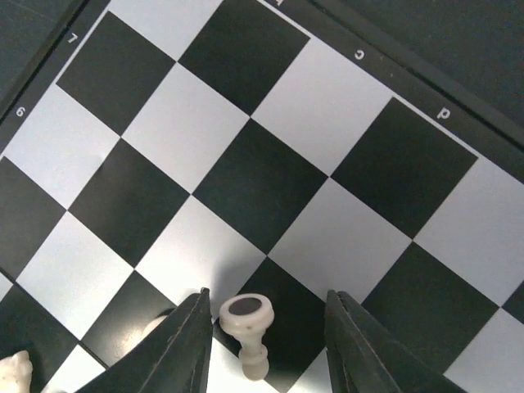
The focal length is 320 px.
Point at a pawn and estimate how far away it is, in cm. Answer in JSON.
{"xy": [246, 314], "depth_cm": 9.3}
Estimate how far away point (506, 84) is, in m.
0.109
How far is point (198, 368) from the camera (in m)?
0.081
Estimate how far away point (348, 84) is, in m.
0.100
